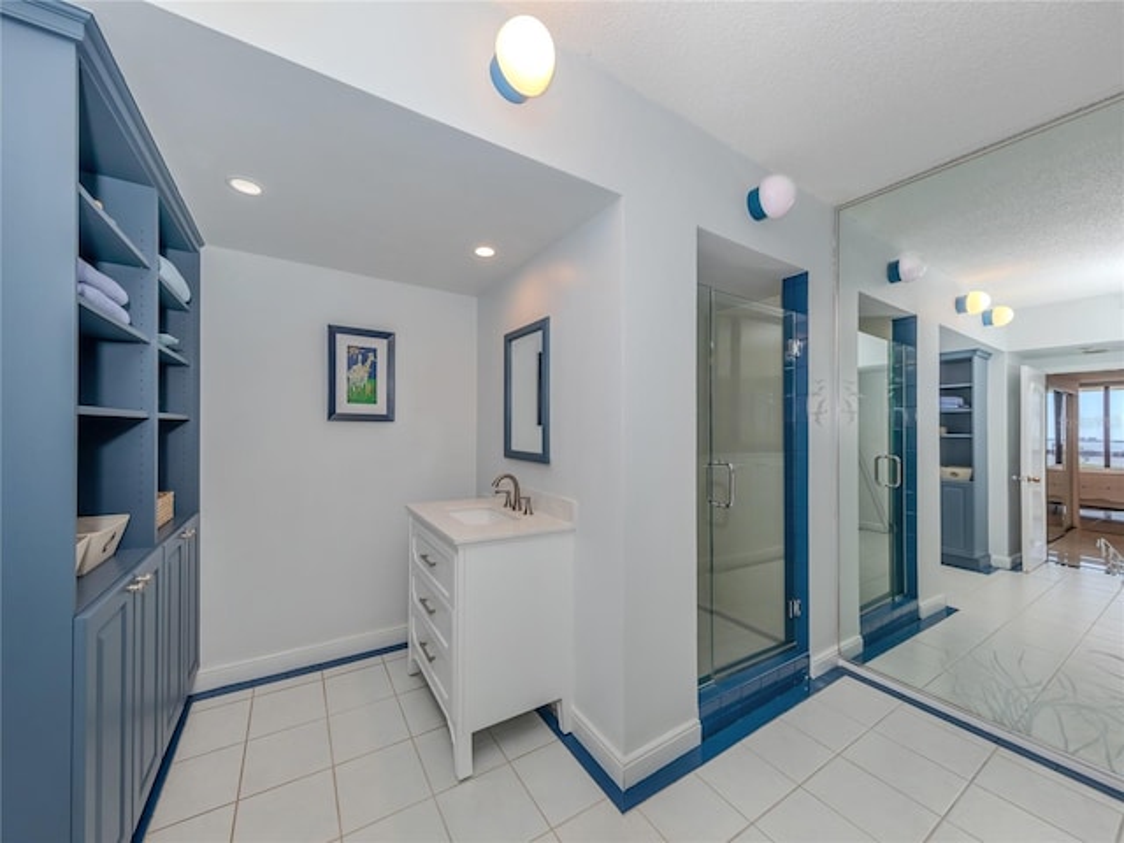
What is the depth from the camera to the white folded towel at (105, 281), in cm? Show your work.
Edge pixels: (76, 268), (129, 301)
Actual size across the view ≈ 18.2 cm
Size in pixels = √((129 - 76)² + (301 - 268)²) = 62 px
Focal length ≈ 420 px
Depth = focal length · actual size / size in pixels = 420 · 18.2 / 62 = 123.3 cm
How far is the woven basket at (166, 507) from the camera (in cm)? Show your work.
Edge pixels: (164, 491), (164, 526)
Actual size across the view ≈ 15.0 cm
Size in pixels = 526 - 491 = 35 px
Depth = focal length · actual size / size in pixels = 420 · 15.0 / 35 = 180.0 cm
